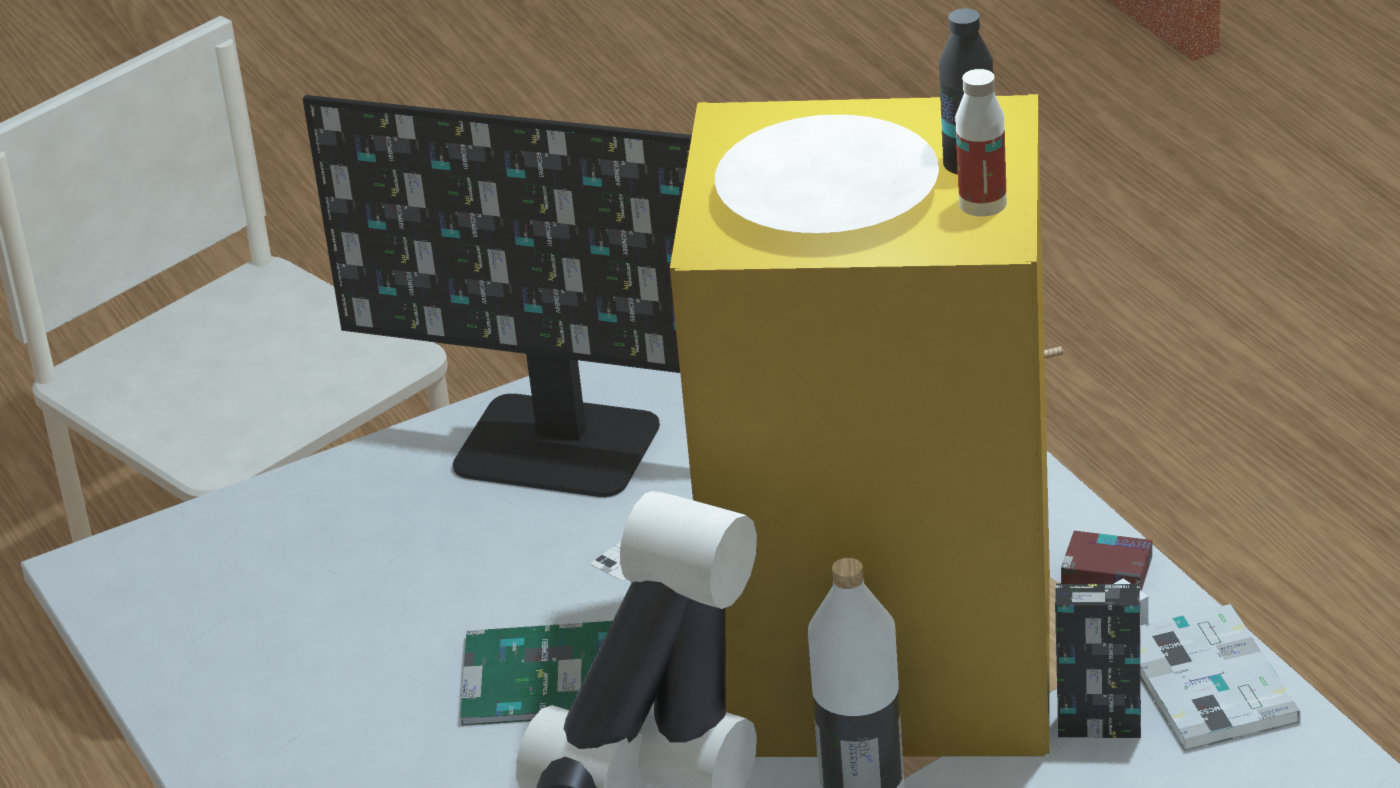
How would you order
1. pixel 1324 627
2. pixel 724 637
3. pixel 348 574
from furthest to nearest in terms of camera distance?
1. pixel 1324 627
2. pixel 348 574
3. pixel 724 637

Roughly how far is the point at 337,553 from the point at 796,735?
66.8 centimetres

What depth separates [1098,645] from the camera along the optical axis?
3542 mm

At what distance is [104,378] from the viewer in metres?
4.696

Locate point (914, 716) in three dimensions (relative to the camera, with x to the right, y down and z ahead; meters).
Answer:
(0.225, 0.338, 3.581)

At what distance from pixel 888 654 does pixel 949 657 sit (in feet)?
0.446

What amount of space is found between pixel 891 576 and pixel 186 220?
164.9cm

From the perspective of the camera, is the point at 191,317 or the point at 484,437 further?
the point at 191,317

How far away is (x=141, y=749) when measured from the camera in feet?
12.218

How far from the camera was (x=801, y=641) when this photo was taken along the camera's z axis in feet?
11.599

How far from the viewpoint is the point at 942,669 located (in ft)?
11.618

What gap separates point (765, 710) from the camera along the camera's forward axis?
359.4 cm

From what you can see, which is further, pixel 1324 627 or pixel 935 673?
pixel 1324 627

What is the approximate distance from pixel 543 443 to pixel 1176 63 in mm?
2312

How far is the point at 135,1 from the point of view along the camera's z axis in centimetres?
657.8

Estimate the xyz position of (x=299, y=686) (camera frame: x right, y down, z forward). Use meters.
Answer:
(-0.445, 0.325, 3.790)

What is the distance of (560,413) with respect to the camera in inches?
161.31
